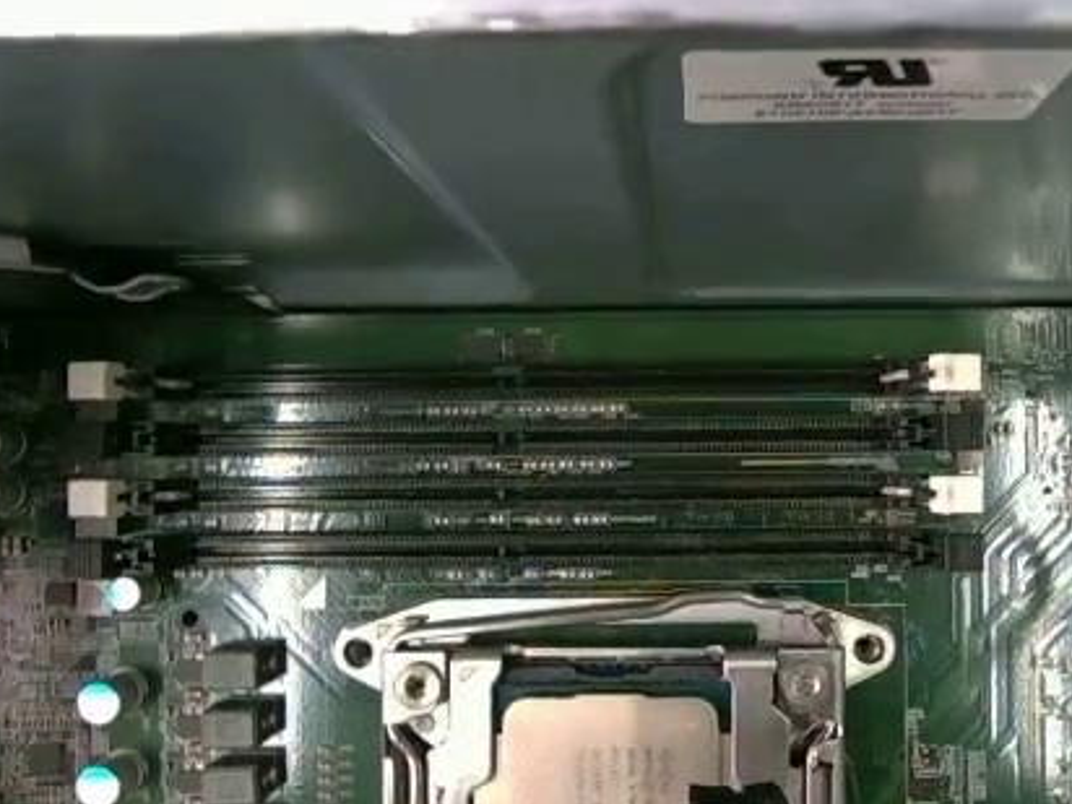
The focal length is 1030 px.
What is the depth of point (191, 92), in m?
0.089
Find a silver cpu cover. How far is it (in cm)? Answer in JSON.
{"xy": [555, 724], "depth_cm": 18.2}
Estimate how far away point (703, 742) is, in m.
0.181
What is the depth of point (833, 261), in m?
0.154
